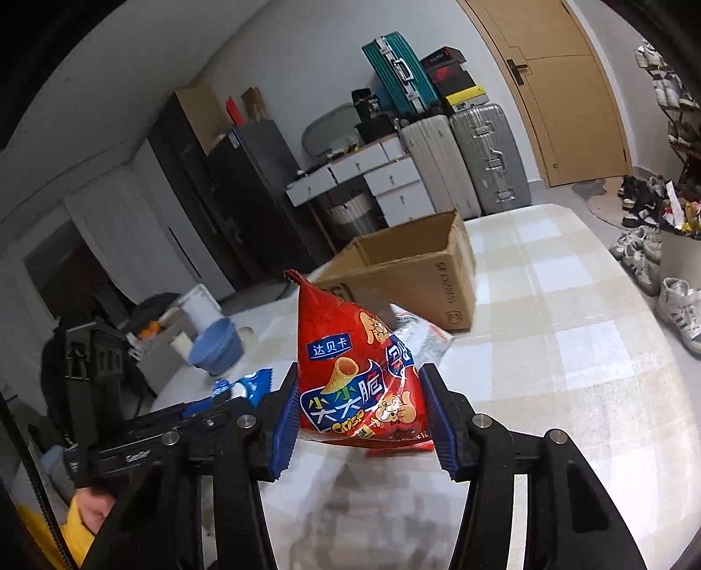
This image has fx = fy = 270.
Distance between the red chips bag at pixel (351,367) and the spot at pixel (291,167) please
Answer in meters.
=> 2.52
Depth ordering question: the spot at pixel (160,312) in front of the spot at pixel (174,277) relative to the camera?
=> yes
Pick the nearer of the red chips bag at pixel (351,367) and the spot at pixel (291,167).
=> red chips bag at pixel (351,367)
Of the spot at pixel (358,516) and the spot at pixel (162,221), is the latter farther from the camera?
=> yes
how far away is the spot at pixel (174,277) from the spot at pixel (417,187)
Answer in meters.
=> 3.21
